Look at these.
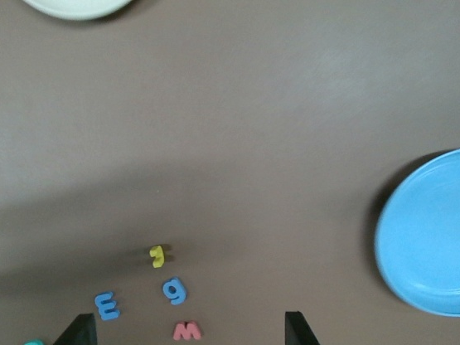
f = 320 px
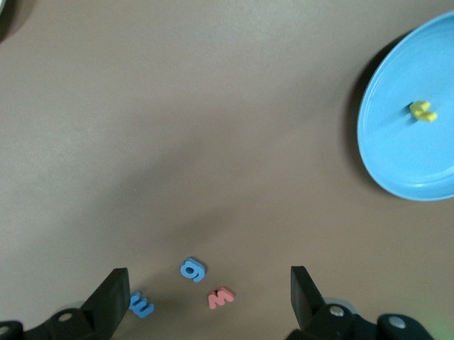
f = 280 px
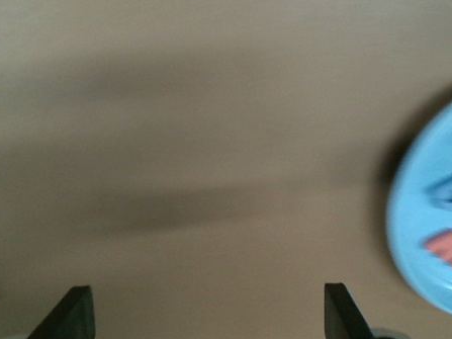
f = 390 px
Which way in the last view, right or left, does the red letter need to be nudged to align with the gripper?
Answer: left
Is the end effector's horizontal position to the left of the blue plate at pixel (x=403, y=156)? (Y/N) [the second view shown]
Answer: Y
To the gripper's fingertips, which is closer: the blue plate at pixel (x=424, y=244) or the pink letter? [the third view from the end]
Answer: the pink letter
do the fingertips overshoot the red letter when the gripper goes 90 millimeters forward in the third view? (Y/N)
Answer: N
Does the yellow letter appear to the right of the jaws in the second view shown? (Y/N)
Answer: Y
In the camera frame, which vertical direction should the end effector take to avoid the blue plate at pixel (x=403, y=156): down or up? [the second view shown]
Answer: down
